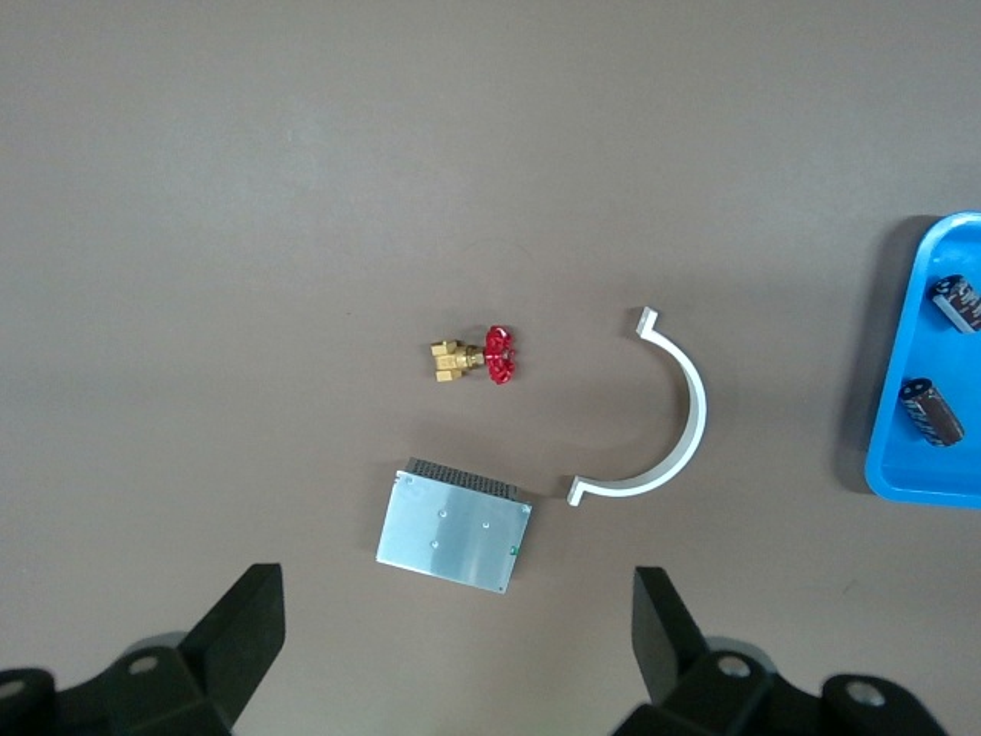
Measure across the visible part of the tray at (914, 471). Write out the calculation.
True size ≈ 24.2 cm
Opposite edges: (923, 238), (923, 502)
Apparent size = 502 − 238 = 264 px
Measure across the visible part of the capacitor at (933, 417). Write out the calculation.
True size ≈ 6.5 cm
Opposite edges: (909, 381), (951, 443)
Apparent size = √((951 − 909)² + (443 − 381)²) = 75 px
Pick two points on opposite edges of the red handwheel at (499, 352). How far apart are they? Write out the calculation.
True size ≈ 5.0 cm
Opposite edges: (499, 327), (499, 384)
Apparent size = 384 − 327 = 57 px
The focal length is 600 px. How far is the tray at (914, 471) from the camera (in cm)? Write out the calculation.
Depth = focal length × true size ÷ apparent size = 600 × 24.2 ÷ 264 = 55.0 cm
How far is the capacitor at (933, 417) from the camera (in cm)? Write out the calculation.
Depth = focal length × true size ÷ apparent size = 600 × 6.5 ÷ 75 = 52.0 cm
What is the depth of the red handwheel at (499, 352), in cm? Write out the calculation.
Depth = focal length × true size ÷ apparent size = 600 × 5.0 ÷ 57 = 52.6 cm
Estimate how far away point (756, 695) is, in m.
0.10
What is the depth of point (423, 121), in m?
0.52
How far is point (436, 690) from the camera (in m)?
0.65
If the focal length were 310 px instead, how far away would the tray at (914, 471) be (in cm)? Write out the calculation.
Depth = focal length × true size ÷ apparent size = 310 × 24.2 ÷ 264 = 28.4 cm
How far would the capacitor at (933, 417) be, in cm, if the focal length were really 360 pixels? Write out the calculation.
Depth = focal length × true size ÷ apparent size = 360 × 6.5 ÷ 75 = 31.2 cm
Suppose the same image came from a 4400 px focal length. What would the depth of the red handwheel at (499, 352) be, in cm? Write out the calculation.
Depth = focal length × true size ÷ apparent size = 4400 × 5.0 ÷ 57 = 386.0 cm
